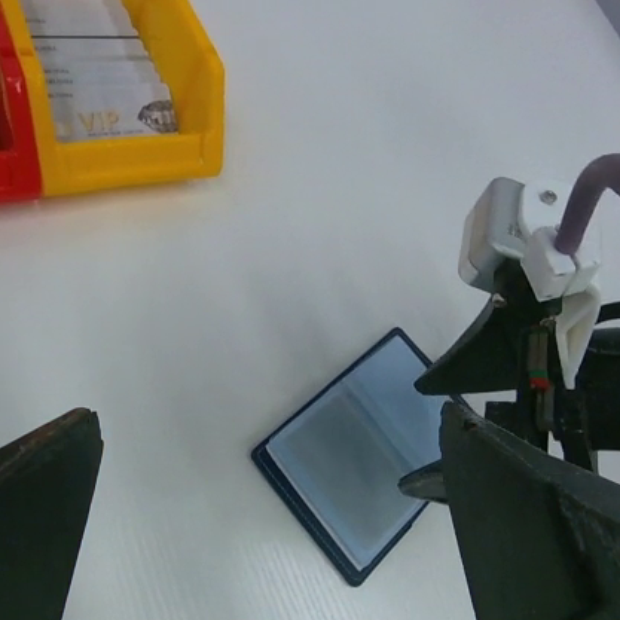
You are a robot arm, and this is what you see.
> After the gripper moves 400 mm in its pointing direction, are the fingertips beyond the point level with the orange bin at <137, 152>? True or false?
true
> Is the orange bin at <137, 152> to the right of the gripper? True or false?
false
